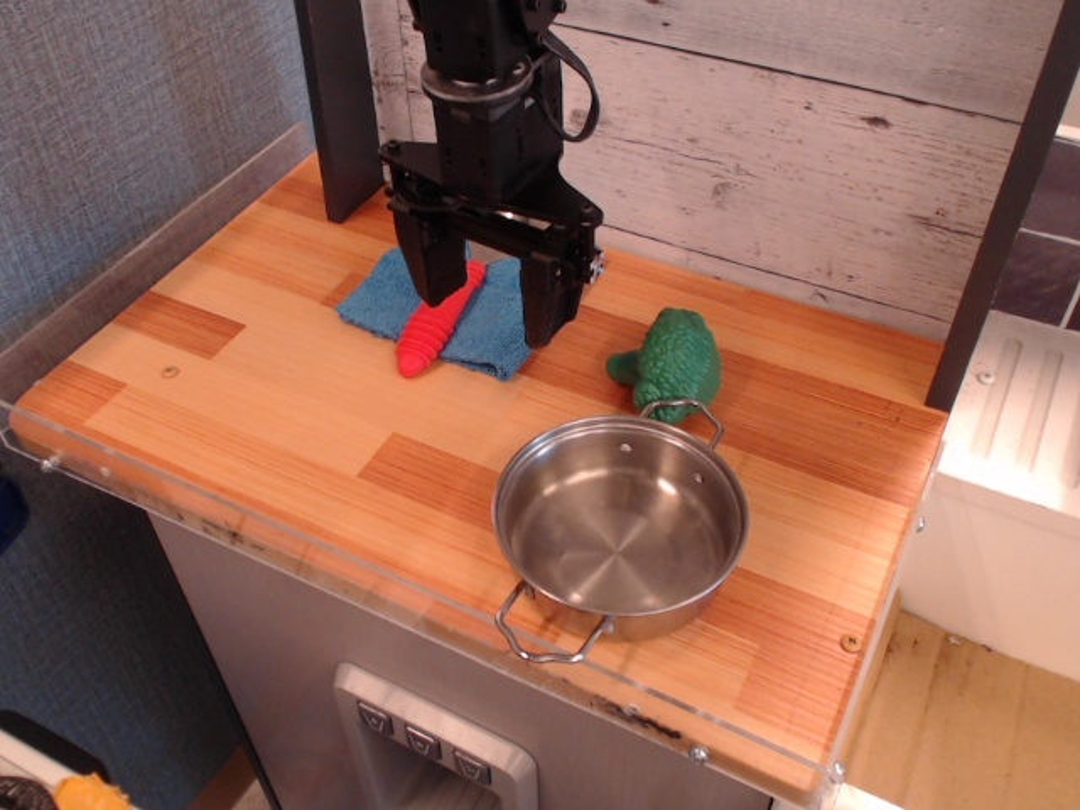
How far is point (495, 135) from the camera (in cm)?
36.2
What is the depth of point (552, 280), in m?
0.386
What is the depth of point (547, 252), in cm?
38.3
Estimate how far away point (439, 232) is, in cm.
42.7
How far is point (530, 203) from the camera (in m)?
0.380
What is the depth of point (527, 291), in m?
0.397
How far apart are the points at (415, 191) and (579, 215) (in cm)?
7.7
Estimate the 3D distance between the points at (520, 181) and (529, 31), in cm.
6.1
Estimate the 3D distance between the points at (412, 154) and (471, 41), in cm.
7.5
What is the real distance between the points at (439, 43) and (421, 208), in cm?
8.0
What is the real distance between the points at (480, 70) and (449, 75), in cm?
1.2
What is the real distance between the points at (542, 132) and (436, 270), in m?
0.081
